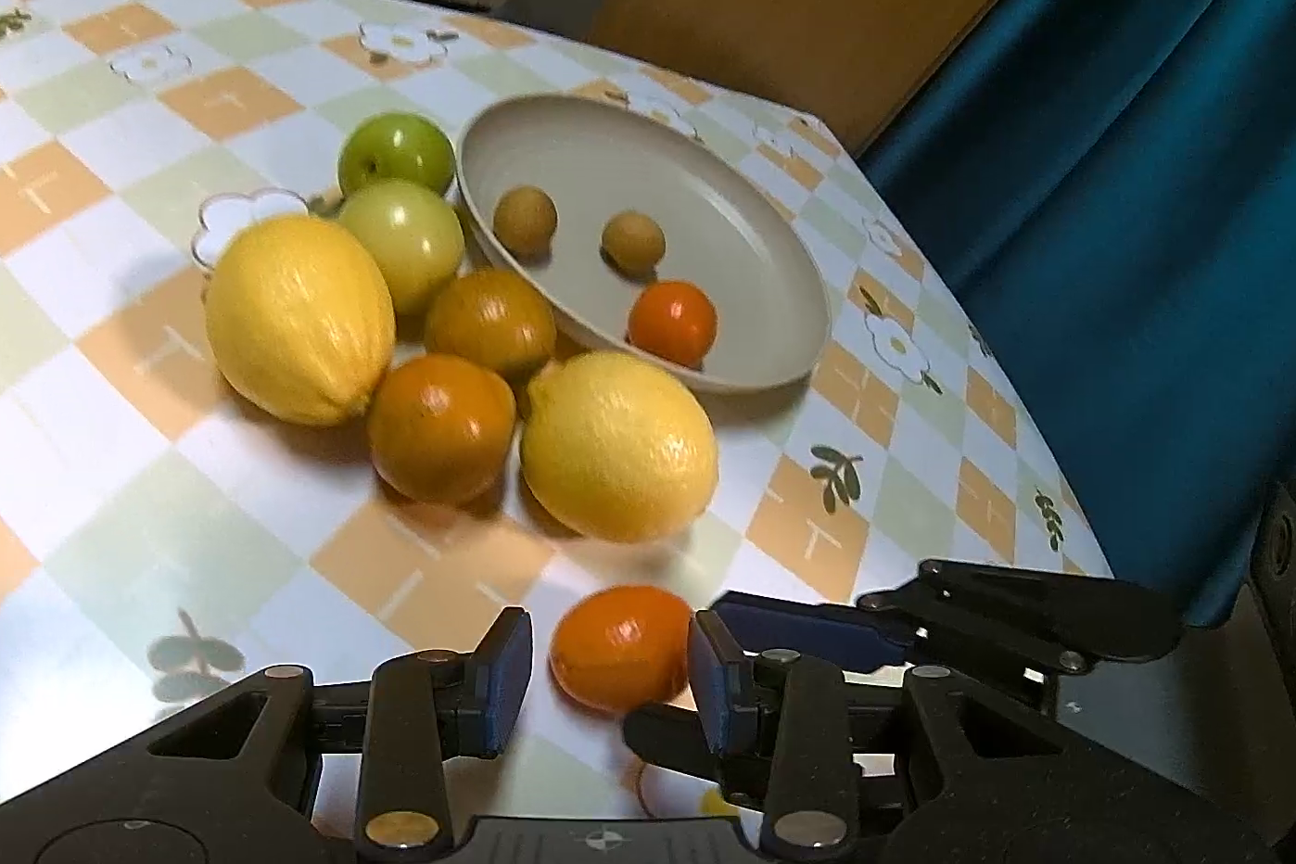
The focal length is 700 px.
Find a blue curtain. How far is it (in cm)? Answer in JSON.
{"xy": [1133, 160], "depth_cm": 45.0}
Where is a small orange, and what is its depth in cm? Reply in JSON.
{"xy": [618, 647], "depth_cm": 17.5}
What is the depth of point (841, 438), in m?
0.331
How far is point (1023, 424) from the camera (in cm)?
46.4
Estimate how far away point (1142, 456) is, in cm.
46.0
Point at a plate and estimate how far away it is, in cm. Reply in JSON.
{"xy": [716, 225], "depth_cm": 36.5}
